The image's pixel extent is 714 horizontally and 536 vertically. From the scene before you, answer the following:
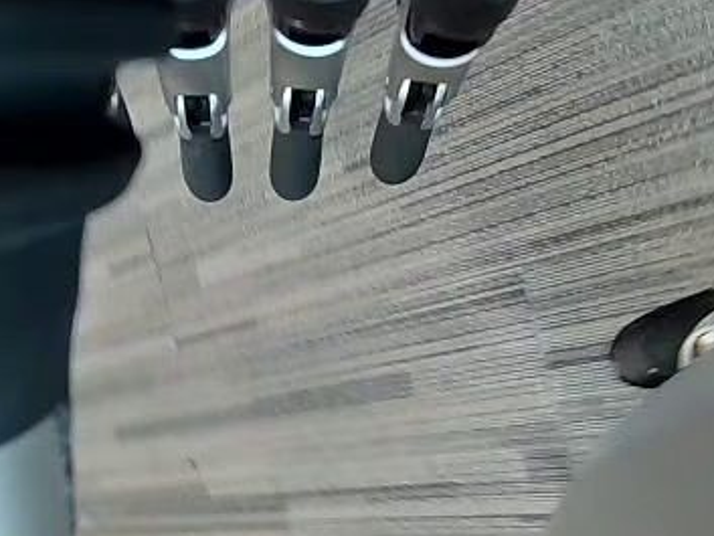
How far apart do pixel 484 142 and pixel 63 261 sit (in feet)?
1.974

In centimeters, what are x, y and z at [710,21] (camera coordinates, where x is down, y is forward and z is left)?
(-19.1, 55.9, -27.4)

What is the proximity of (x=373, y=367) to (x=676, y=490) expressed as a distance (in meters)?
0.506

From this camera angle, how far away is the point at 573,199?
59.9 centimetres

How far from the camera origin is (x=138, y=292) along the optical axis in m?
0.847

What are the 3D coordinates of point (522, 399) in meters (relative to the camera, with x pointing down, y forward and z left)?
(0.130, 0.620, -0.160)

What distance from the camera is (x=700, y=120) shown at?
22.09 inches

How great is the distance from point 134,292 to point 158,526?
357mm

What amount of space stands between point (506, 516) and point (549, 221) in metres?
0.295

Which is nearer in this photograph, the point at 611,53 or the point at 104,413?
the point at 611,53

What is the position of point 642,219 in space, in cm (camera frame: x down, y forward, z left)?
(-3.8, 57.7, -23.9)

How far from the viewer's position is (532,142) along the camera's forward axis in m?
0.614

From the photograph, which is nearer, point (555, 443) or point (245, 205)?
point (555, 443)

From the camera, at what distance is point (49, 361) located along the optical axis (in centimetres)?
6.3

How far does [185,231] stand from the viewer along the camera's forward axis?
803 millimetres

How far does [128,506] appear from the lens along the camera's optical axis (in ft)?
2.873

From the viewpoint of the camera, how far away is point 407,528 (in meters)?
0.674

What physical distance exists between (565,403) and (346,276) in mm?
258

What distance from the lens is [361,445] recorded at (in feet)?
2.286

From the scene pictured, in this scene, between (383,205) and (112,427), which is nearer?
(383,205)

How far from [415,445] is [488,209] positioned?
26.0cm
